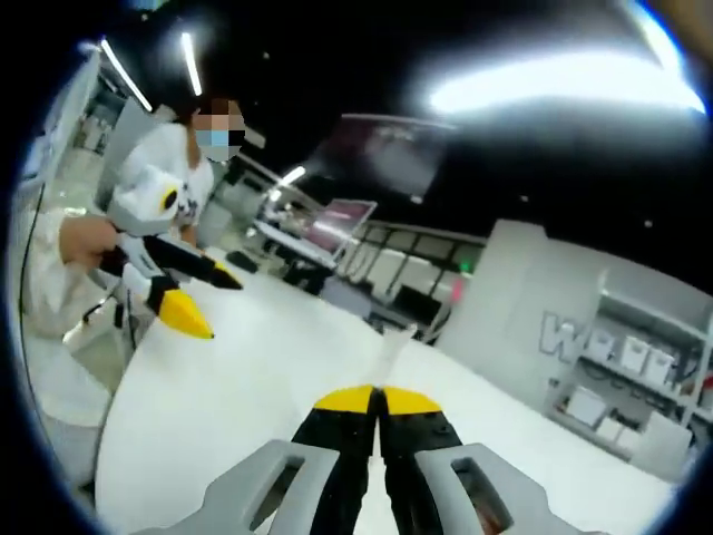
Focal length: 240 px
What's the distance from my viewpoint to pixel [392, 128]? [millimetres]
803 millimetres
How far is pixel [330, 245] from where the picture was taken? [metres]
0.801 metres
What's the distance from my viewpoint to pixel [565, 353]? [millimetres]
1849 millimetres
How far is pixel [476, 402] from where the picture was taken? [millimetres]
528 millimetres
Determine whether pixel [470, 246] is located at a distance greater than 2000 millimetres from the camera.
yes
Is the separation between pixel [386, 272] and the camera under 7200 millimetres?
yes
